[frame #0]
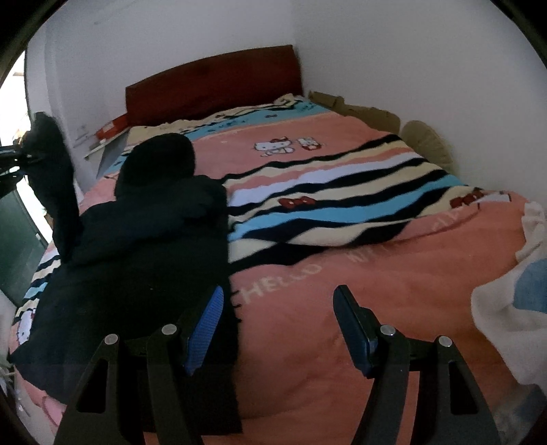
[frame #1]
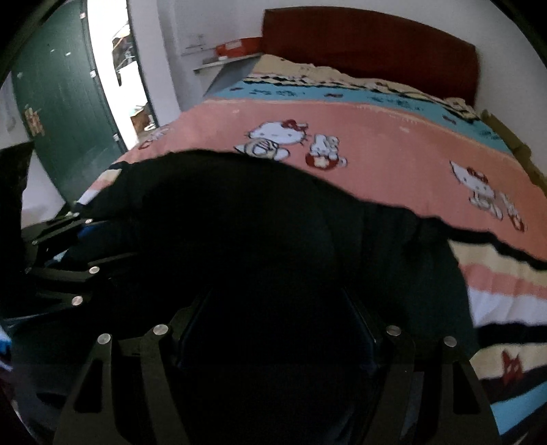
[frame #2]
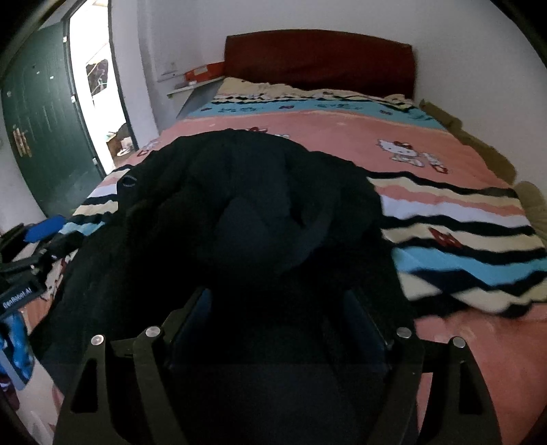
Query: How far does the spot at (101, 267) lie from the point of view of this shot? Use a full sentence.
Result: Looking through the camera, the spot at (101, 267) is about 8.7 in away.
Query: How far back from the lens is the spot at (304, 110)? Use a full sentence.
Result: Measured from the camera, the spot at (304, 110) is 35.8 in away.
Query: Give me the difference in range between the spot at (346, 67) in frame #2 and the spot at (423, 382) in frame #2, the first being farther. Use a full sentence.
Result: The depth of the spot at (346, 67) in frame #2 exceeds that of the spot at (423, 382) in frame #2 by 39.0 in.
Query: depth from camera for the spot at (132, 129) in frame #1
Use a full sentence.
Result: The spot at (132, 129) in frame #1 has a depth from the camera of 61.3 in.
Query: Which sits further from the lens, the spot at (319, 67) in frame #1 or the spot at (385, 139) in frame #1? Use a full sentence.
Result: For the spot at (385, 139) in frame #1 versus the spot at (319, 67) in frame #1, the deeper object is the spot at (319, 67) in frame #1.
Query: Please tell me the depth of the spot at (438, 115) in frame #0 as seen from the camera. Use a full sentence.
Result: The spot at (438, 115) in frame #0 appears at a camera distance of 16.9 in.
